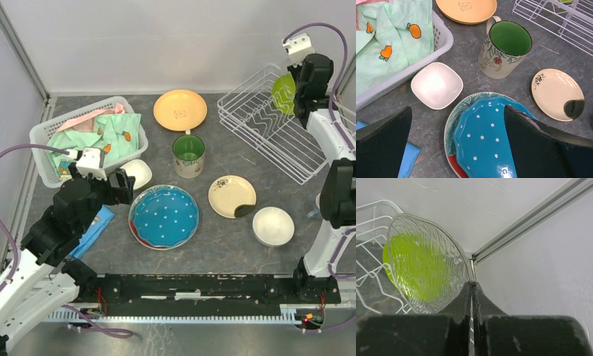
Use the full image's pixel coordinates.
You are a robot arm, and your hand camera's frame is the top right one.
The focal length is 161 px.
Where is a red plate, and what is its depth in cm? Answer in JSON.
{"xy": [457, 167], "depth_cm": 31.3}
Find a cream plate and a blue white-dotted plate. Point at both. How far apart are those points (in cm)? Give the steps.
Cream plate: at (555, 92), depth ≈ 44.2 cm
Blue white-dotted plate: at (488, 137), depth ≈ 34.4 cm
Difference across the image ≈ 22.5 cm
Depth difference = 44.2 - 34.4 = 9.8 cm
Straight-line distance = sqrt(difference across the image^2 + depth difference^2) = sqrt(22.5^2 + 9.8^2) = 24.5 cm
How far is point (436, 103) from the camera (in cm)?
36.5
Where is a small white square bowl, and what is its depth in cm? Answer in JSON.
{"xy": [437, 85], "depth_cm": 38.6}
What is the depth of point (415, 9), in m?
0.363
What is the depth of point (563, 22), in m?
0.572
